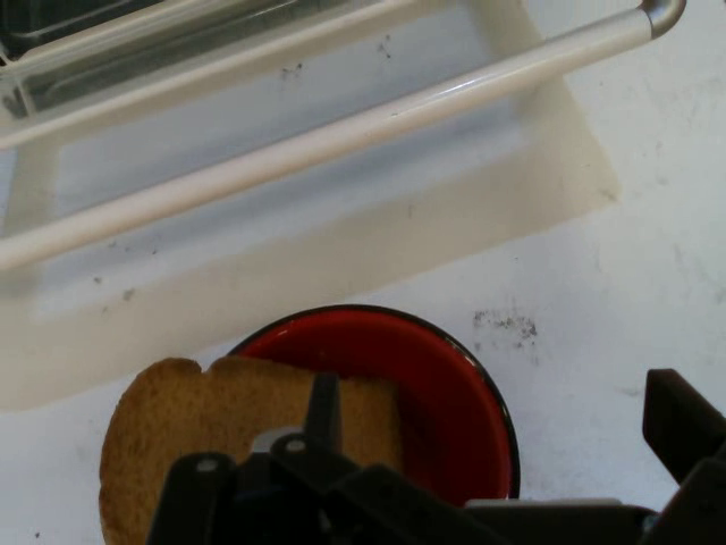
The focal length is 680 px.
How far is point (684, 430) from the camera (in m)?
0.152
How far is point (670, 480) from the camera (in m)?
0.318
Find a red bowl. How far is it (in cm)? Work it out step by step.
Position in the image: (457, 430)
Opposite edges: (296, 313), (518, 470)
Size in the image = sqrt((518 - 296)^2 + (470 - 313)^2) = 272 px
Physical size ≈ 12.6 cm
Distance = focal length * physical size / size in the image = 680 * 12.6 / 272 = 31.5 cm
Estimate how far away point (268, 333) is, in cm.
33.5
